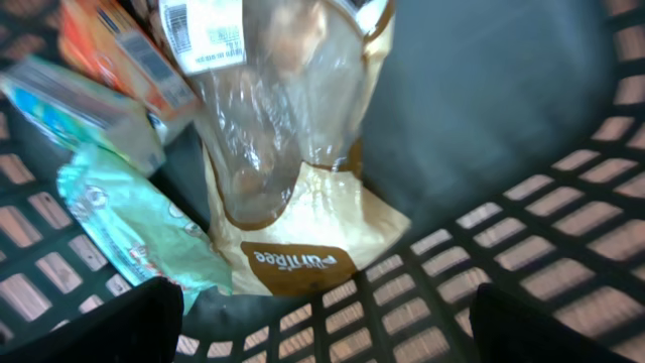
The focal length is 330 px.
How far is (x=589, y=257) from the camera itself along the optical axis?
0.504 ft

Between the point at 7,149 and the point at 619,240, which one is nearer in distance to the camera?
the point at 619,240

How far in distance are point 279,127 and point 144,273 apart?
0.409ft

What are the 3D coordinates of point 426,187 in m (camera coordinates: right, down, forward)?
(0.075, 0.003, 0.238)

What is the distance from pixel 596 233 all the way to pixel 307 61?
16.9 cm

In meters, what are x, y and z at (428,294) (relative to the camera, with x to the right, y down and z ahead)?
(0.060, 0.065, 0.187)

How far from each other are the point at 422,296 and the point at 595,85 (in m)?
0.18

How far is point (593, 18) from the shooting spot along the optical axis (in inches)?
7.97

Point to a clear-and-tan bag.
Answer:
[293,192]

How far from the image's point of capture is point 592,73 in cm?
21.5

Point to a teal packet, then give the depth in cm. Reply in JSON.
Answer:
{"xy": [132, 216], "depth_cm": 18.9}

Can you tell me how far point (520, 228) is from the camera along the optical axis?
19.1 cm

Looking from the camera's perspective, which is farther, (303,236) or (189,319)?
(189,319)

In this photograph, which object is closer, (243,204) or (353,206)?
(353,206)

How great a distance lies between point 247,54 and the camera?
0.559 ft

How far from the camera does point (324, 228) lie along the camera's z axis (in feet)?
0.59

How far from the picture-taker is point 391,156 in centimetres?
23.1

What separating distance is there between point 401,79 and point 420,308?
0.14m

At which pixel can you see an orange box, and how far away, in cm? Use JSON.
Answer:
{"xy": [106, 43], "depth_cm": 16.7}

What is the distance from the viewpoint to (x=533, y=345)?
69 millimetres
